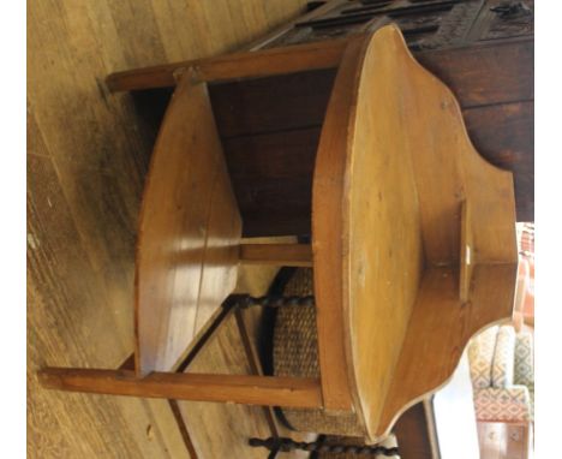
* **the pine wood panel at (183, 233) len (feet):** 1.8
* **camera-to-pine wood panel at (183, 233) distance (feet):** 6.1
